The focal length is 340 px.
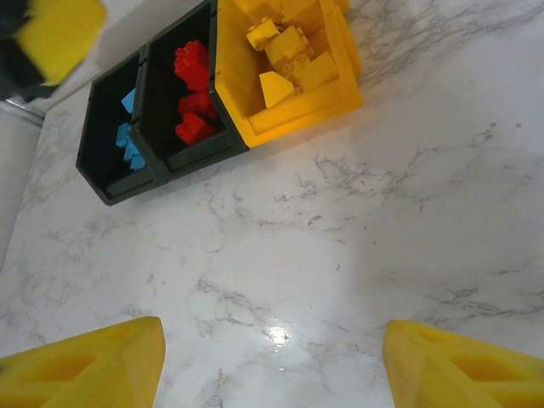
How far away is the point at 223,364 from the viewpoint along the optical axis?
12.33 inches

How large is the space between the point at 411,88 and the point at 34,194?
72.9 cm

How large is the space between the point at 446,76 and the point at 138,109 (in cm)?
31.6

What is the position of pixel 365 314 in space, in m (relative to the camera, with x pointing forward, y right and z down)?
(0.257, 0.072, 0.083)

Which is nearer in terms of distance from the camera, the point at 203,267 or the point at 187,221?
the point at 203,267

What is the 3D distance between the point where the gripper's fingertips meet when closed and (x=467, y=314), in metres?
0.186

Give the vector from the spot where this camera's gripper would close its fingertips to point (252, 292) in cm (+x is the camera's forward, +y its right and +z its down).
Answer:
(22.7, -2.0, 4.6)

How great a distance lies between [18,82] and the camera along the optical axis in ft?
0.570

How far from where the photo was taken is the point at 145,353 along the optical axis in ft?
0.269

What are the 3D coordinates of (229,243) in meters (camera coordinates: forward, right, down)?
(0.354, -0.045, 0.039)

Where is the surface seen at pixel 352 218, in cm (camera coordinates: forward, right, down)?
(28.6, 6.9, 1.0)

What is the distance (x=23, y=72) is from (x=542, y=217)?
1.070ft

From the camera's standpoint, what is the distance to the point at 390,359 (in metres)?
0.089

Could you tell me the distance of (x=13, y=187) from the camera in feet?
2.519

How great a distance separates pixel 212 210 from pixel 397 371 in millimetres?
317

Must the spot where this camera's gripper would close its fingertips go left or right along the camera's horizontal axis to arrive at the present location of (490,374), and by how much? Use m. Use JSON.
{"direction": "right", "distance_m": 0.046}

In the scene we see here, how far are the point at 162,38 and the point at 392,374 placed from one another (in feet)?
1.451

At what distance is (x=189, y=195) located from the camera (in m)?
0.411

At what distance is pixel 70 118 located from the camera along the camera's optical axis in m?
0.696

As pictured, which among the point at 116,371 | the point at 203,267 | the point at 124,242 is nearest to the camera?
the point at 116,371

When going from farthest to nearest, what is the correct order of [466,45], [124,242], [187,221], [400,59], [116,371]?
[124,242] > [187,221] > [400,59] > [466,45] > [116,371]

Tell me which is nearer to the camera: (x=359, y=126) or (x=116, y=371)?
(x=116, y=371)

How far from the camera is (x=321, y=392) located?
0.844 ft

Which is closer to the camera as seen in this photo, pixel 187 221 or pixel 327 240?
pixel 327 240

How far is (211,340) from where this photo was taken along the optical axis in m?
0.329

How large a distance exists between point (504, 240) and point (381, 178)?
0.100 metres

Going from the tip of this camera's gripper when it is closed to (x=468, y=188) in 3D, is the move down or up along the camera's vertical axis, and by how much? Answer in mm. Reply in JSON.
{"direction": "up", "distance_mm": 50}
